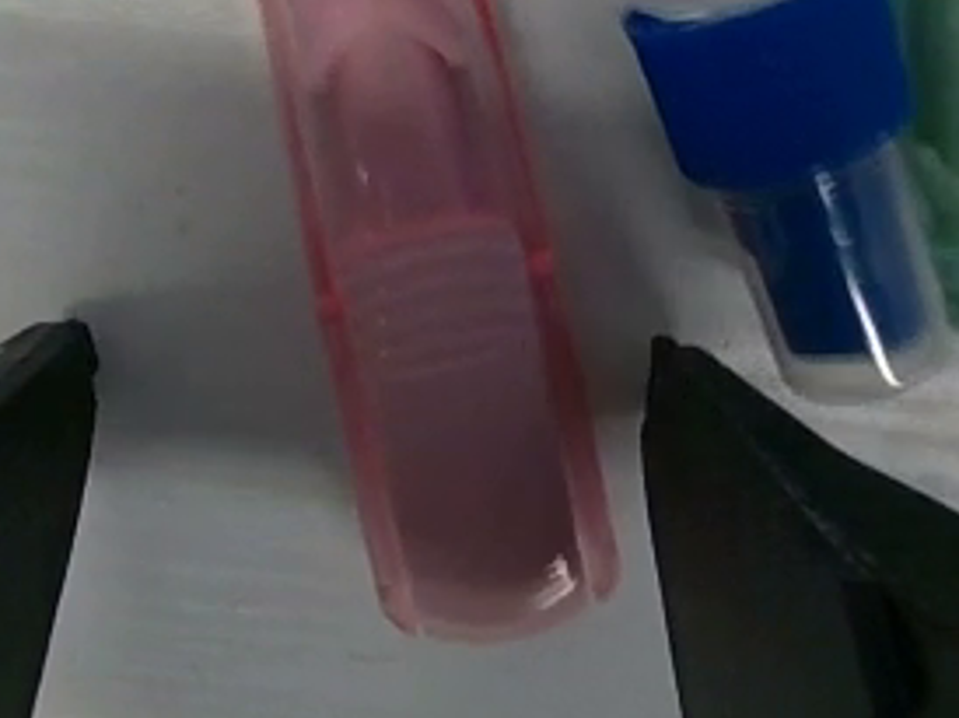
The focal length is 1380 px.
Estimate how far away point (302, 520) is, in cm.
15.7
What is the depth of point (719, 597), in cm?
11.1
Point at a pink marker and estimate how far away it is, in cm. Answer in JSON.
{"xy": [446, 306], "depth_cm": 13.5}
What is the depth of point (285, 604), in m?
0.161
